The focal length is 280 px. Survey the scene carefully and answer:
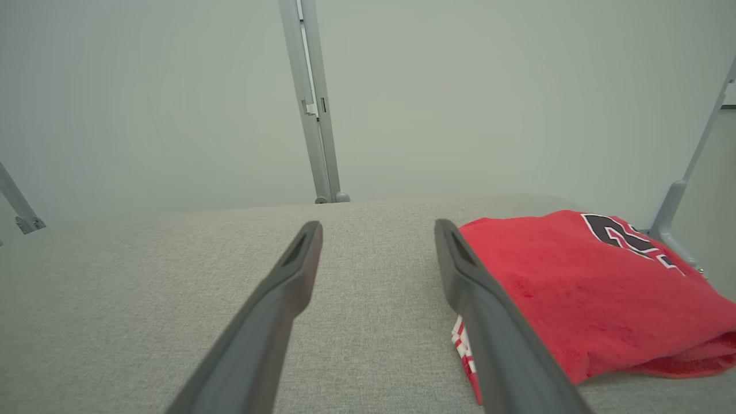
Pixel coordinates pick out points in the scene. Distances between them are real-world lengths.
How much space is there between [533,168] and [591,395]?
0.664m

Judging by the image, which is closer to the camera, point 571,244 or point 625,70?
point 571,244

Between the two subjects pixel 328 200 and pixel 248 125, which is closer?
pixel 248 125

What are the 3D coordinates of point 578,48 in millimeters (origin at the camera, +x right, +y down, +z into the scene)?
(465, -349, 613)

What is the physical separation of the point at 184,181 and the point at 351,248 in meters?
0.691

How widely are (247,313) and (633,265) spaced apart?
275 millimetres

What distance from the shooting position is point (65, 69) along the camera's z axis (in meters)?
0.678

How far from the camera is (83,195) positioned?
853mm

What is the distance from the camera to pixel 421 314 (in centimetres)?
26.9

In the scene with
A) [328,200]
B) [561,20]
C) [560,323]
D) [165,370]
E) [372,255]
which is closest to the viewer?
[560,323]

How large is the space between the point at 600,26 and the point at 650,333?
69.5 cm

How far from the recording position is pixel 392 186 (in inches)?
31.50

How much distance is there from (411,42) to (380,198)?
0.399 m

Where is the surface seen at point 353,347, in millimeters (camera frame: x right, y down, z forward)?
(-13, 122, 245)

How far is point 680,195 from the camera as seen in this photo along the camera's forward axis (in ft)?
2.383

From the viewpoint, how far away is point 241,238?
0.406 meters

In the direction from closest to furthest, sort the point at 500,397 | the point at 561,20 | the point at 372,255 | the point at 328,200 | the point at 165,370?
the point at 500,397 < the point at 165,370 < the point at 372,255 < the point at 561,20 < the point at 328,200

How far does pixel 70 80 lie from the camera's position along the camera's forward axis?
691 mm

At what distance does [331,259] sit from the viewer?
1.140 feet

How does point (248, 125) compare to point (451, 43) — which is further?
point (248, 125)

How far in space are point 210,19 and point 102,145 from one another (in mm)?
489

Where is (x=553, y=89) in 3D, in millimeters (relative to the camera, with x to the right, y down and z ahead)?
(434, -272, 656)

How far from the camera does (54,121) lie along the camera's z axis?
743 mm
